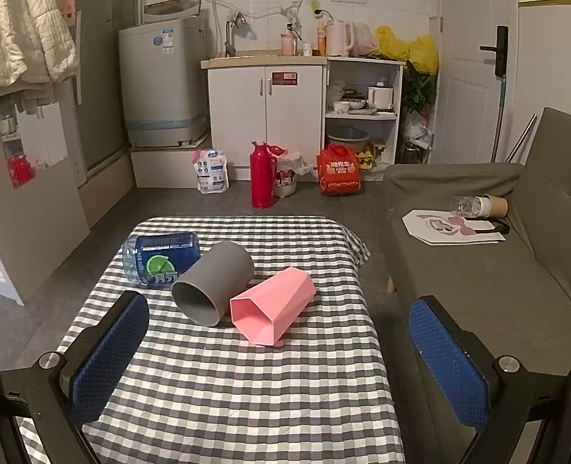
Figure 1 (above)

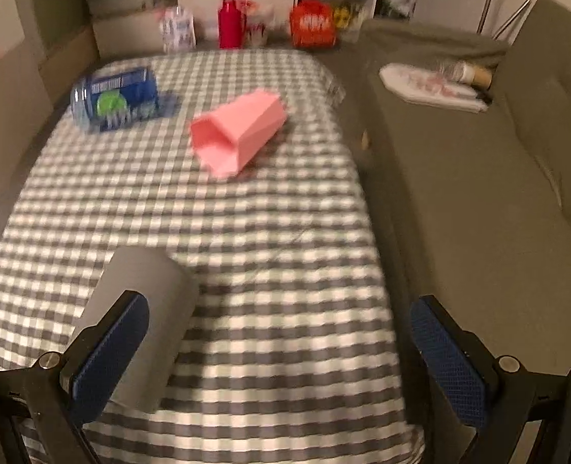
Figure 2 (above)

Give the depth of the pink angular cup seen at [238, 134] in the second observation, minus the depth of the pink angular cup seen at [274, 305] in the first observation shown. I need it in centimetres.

-6.3 cm

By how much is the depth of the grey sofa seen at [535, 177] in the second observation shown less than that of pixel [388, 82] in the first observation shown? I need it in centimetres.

119.6 cm

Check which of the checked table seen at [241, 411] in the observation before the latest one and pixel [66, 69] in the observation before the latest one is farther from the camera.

pixel [66, 69] in the observation before the latest one

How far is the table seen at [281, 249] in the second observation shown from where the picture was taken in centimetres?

26.6 cm

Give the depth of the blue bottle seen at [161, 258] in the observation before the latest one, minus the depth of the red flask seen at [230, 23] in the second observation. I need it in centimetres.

-82.2 cm

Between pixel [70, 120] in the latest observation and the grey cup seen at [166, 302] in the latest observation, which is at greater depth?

pixel [70, 120] in the latest observation

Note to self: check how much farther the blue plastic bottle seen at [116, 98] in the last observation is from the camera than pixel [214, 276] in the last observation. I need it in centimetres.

5.7 cm

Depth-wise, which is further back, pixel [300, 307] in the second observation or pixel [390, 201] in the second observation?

pixel [390, 201] in the second observation

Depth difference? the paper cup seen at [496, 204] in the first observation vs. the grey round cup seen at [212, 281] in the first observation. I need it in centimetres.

57.5 cm

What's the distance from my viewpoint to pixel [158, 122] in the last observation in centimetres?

35.7 cm

